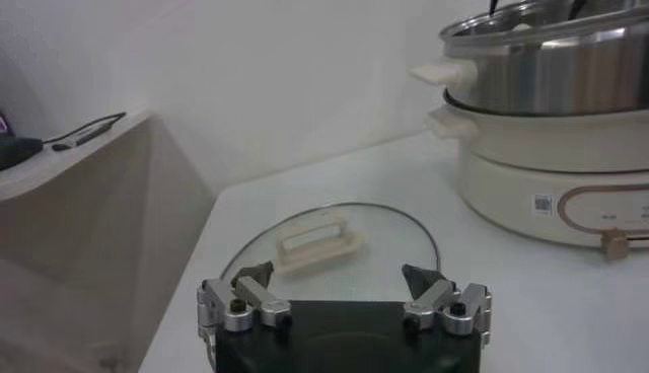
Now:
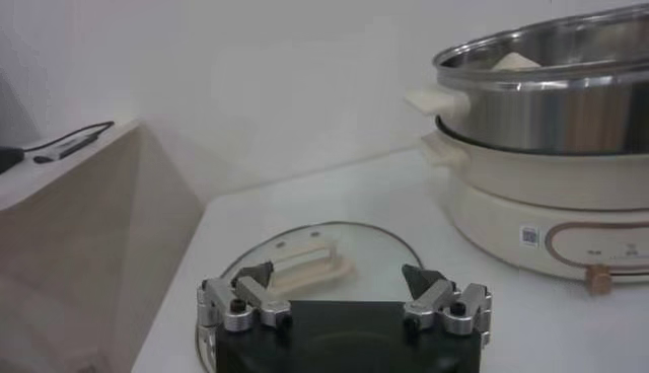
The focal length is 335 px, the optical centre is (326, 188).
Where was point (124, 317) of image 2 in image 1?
[141, 307]
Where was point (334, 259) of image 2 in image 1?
[345, 236]
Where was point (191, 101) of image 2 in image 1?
[200, 91]
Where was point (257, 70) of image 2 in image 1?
[263, 57]
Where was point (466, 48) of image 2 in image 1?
[474, 22]
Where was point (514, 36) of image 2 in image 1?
[522, 9]
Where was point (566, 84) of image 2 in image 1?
[576, 41]
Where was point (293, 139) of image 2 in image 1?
[301, 125]
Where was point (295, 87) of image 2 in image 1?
[302, 73]
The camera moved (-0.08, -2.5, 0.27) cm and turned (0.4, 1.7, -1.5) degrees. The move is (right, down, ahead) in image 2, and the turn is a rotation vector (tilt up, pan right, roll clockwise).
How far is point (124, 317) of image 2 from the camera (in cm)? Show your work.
Match in image 1: (141, 307)
Lens distortion: small
With the camera's turn undone = (141, 307) rotated by (-0.4, -1.7, 1.5) degrees = (124, 307)
Disparity in y = 307 − 317 = -10 px
Pixels from centre = 307 − 188 = 119 px
Depth = (focal length × move down − pixels from centre × move ahead) ÷ disparity = (335 × (-2.5) − 119 × 0.27) ÷ (-10) = (-837.5 − 32.13) ÷ (-10) = -869.63 ÷ (-10) = 87.0 cm
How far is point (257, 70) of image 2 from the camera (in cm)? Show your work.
Match in image 1: (263, 57)
Lens distortion: small
With the camera's turn undone = (263, 57) rotated by (-0.4, -1.7, 1.5) degrees = (256, 57)
Disparity in y = 57 − 70 = -13 px
Pixels from centre = 57 − 188 = -131 px
Depth = (focal length × move down − pixels from centre × move ahead) ÷ disparity = (335 × (-2.5) − (-131) × 0.27) ÷ (-13) = (-837.5 − (-35.37)) ÷ (-13) = -802.13 ÷ (-13) = 61.7 cm
